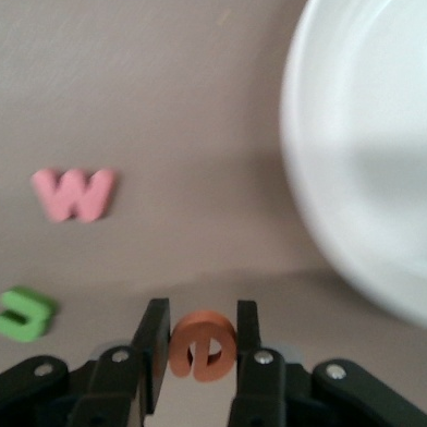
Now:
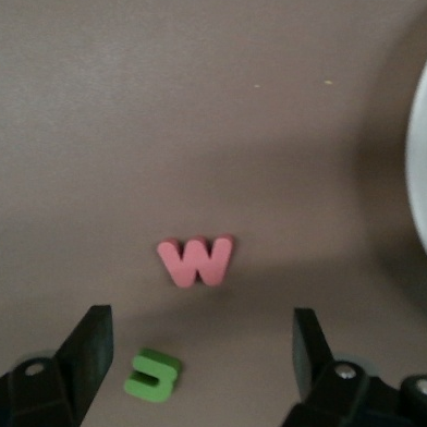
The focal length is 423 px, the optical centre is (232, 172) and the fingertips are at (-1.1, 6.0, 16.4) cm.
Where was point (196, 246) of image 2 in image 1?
[73, 178]
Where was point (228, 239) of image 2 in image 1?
[108, 173]
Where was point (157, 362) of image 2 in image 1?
[28, 300]
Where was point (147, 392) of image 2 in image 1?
[13, 331]
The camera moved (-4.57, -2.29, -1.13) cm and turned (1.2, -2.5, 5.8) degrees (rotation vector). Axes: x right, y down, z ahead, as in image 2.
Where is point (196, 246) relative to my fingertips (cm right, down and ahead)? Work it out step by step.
In image 1: (73, 178)
Lens distortion: small
Corrected for the turn = (73, 178) rotated by (-1.2, 2.5, -5.8) degrees = (95, 202)
Shift in x = 95 - 196 = -101 px
Pixels from centre = 95 - 232 = -137 px
Depth = (focal length * move right - pixels from centre * move ahead) / shift = (423 * (-4.57) - (-137) * (-1.13)) / (-101) = (-1933.11 - 154.81) / (-101) = -2087.92 / (-101) = 20.7 cm
Right of the camera = (x - centre x) * depth / focal length = (196 - 232) * 20.7 / 423 = -1.8 cm
Down from the camera = (y - centre y) * depth / focal length = (246 - 172) * 20.7 / 423 = 3.6 cm
Offset = (right, down, depth) - fingertips = (-1.8, 3.6, 20.7) - (-1.1, 6.0, 16.4) = (-0.7, -2.4, 4.3) cm
Would closing now pinch that exact spot? no
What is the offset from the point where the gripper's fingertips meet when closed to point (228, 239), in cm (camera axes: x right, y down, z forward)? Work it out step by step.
In image 1: (108, 173)
Lens distortion: small
Corrected for the turn = (108, 173) rotated by (-1.2, 2.5, -5.8) degrees = (129, 193)
Shift in x = 129 - 228 = -99 px
Pixels from centre = 129 - 232 = -103 px
Depth = (focal length * move right - pixels from centre * move ahead) / shift = (423 * (-4.57) - (-103) * (-1.13)) / (-99) = (-1933.11 - 116.39) / (-99) = -2049.5 / (-99) = 20.7 cm
Right of the camera = (x - centre x) * depth / focal length = (228 - 232) * 20.7 / 423 = -0.2 cm
Down from the camera = (y - centre y) * depth / focal length = (239 - 172) * 20.7 / 423 = 3.3 cm
Offset = (right, down, depth) - fingertips = (-0.2, 3.3, 20.7) - (-1.1, 6.0, 16.4) = (0.9, -2.7, 4.3) cm
Would closing now pinch that exact spot? no
